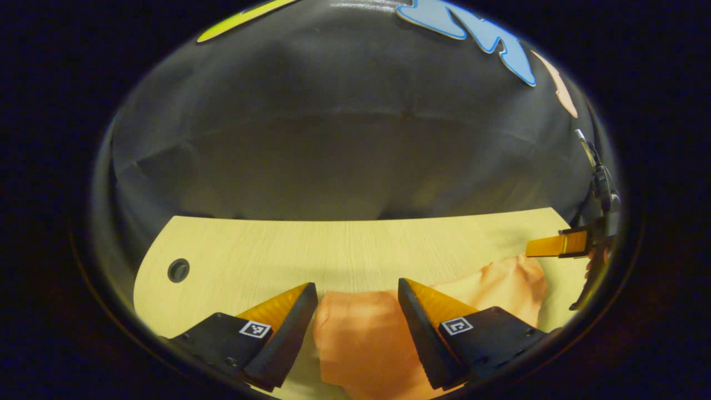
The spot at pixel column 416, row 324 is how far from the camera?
Relative to the camera, the spot at pixel column 416, row 324 sits at a depth of 3.2 inches.
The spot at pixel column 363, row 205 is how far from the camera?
Relative to the camera, the spot at pixel column 363, row 205 sits at a depth of 10.9 inches.
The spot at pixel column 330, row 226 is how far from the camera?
Relative to the camera, the spot at pixel column 330, row 226 sits at a depth of 10.7 inches.
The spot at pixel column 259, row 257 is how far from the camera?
Relative to the camera, the spot at pixel column 259, row 257 sits at a depth of 8.2 inches.
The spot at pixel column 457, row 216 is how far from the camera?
Relative to the camera, the spot at pixel column 457, row 216 sits at a depth of 11.9 inches.
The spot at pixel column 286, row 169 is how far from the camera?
Relative to the camera, the spot at pixel column 286, row 169 sits at a depth of 8.9 inches.
